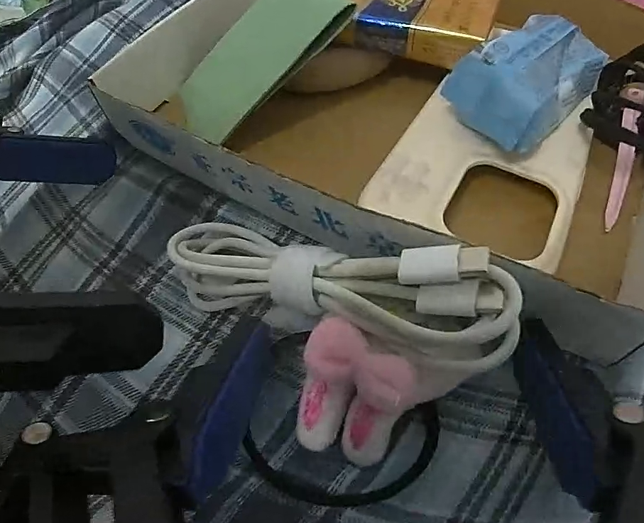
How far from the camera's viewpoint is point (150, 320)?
0.083 m

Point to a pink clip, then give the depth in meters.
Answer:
(627, 135), 0.131 meters

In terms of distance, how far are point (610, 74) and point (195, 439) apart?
7.77 inches

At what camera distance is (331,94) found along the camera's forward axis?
19.1cm

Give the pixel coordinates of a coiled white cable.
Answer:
(353, 294)

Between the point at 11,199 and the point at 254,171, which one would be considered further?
the point at 11,199

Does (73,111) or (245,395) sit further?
(73,111)

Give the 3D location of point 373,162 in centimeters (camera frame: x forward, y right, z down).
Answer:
(16.6, 2.0, -3.8)

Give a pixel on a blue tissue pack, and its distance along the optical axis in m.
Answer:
[524, 85], 0.123 m

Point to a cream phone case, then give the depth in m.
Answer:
(481, 191), 0.143 m

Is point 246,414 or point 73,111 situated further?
point 73,111

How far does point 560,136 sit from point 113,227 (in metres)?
0.187

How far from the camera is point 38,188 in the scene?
191mm

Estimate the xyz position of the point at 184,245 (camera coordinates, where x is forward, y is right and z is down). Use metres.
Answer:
(0.139, -0.045, -0.004)

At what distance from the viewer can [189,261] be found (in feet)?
0.427

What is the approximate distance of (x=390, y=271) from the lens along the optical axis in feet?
0.345

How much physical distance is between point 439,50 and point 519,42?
0.141 ft

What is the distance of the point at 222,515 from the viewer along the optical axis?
107mm

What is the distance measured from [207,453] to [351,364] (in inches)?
1.60

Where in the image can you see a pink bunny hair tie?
[353, 397]

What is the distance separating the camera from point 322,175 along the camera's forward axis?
0.167m

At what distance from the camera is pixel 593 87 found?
0.496 feet
